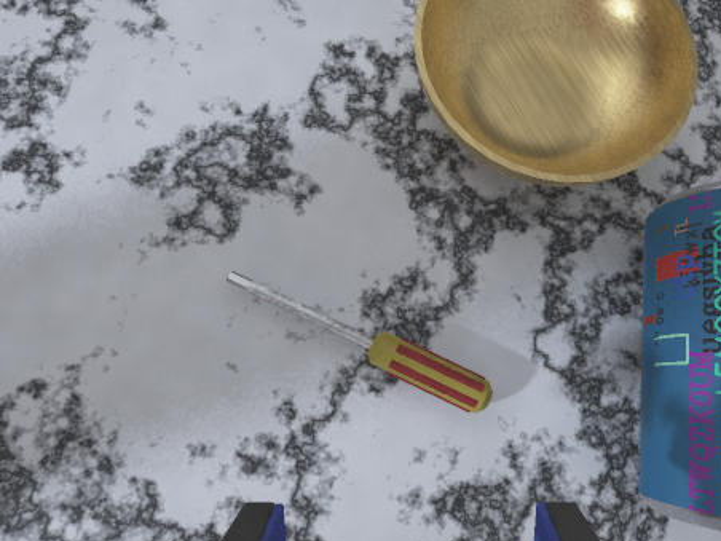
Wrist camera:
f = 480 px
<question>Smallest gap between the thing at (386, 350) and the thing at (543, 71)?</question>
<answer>approximately 79mm</answer>
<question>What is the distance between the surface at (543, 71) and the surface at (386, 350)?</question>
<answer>approximately 159mm</answer>
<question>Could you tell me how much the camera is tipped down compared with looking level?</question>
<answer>approximately 75°</answer>
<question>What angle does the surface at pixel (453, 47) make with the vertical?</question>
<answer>approximately 52°</answer>
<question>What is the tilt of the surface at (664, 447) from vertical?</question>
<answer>approximately 9°</answer>
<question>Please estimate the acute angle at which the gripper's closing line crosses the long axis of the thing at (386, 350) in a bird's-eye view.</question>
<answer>approximately 25°</answer>
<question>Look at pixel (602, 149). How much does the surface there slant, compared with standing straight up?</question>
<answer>approximately 52°</answer>
